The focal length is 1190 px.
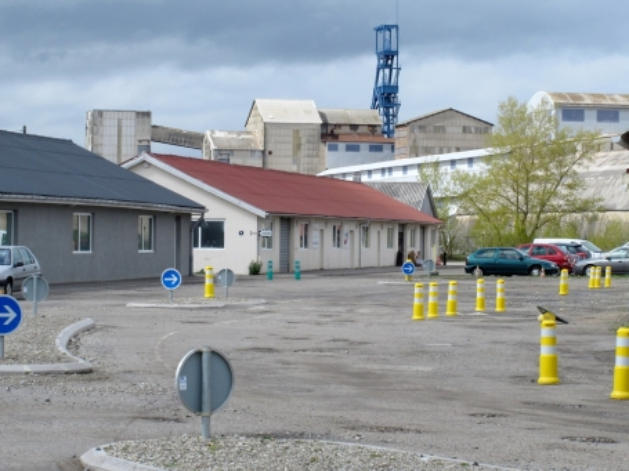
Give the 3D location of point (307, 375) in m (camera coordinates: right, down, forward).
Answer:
(-0.10, 1.93, 16.43)

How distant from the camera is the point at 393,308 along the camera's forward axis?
3118 cm

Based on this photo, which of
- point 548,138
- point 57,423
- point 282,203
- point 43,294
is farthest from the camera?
point 548,138

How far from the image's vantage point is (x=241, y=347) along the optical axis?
20197mm

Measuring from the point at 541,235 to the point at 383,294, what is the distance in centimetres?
3736

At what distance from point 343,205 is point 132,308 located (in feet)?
126

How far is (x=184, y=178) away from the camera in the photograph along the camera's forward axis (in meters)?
56.2

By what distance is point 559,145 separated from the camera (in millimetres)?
70878

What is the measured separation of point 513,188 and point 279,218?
66.7 ft

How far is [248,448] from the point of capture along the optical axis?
9578 mm

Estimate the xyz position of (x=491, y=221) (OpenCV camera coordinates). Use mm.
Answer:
(10943, -855, 73443)

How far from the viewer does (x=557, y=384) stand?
15703 millimetres

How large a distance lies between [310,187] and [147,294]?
109 feet

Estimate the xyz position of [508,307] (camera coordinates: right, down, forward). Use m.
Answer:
(5.31, 1.97, 32.61)

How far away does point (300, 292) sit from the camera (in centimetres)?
3917

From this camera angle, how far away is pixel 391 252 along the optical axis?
73.0 metres

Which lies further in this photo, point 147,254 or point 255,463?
point 147,254

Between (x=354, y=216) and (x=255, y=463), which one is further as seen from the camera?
(x=354, y=216)

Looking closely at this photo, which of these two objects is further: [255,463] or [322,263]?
[322,263]

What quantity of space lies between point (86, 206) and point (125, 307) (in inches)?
584

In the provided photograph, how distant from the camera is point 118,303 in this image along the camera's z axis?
3140cm

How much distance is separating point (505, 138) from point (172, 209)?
28.7 meters

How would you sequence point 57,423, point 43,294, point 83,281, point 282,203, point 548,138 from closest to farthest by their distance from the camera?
1. point 57,423
2. point 43,294
3. point 83,281
4. point 282,203
5. point 548,138
